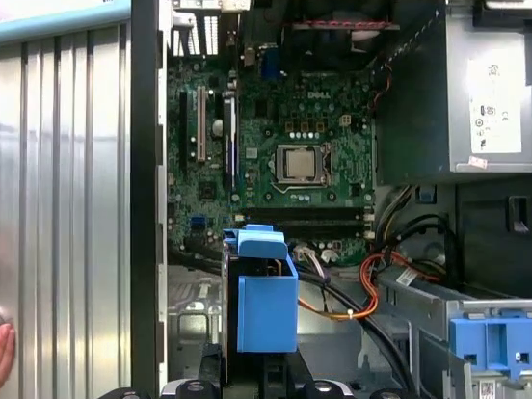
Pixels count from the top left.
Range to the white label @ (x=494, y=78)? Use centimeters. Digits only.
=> 31.4
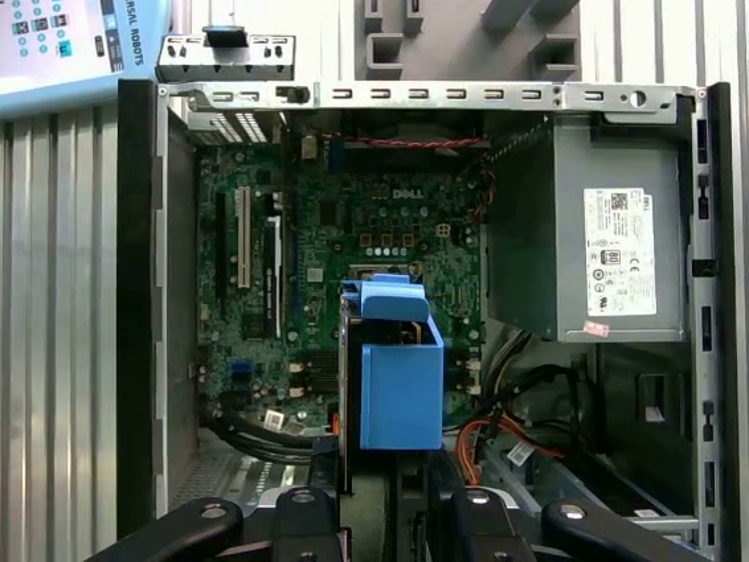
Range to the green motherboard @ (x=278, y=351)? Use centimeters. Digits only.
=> 44.7
